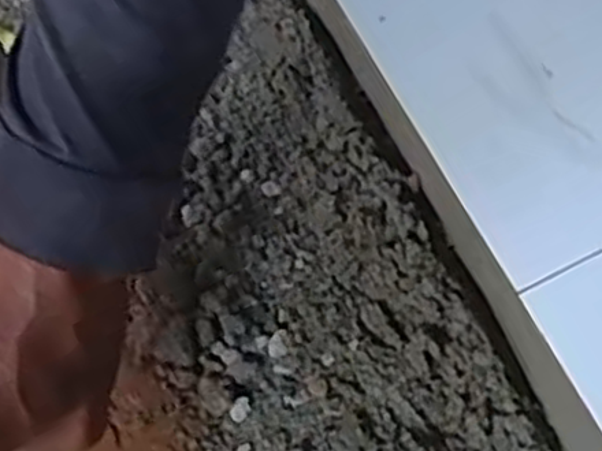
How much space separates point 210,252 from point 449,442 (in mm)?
170

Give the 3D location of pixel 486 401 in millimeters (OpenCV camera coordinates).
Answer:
(98, 92, 487)

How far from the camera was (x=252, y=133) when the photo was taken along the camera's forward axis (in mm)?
565

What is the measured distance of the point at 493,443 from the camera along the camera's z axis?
1.581ft

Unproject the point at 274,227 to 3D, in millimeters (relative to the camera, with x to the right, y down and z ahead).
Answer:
(-15, 1, 542)

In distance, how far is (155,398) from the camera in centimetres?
51.2

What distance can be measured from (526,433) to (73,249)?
0.255 m

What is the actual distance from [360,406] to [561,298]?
120 millimetres

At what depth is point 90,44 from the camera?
340mm

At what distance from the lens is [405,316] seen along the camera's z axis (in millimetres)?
510

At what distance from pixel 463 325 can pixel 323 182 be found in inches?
4.59

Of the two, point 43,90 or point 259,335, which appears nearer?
point 43,90

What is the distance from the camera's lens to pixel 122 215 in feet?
1.167

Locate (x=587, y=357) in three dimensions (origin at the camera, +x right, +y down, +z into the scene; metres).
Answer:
(0.138, 0.063, 0.442)

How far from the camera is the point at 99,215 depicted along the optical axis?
35.2 cm

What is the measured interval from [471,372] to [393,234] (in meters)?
0.087

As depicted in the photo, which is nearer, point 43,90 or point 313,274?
point 43,90

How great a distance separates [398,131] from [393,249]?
1.793ft

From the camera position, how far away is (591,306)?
1.472 feet

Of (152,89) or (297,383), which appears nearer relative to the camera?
(152,89)

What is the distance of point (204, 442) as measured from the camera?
502 millimetres
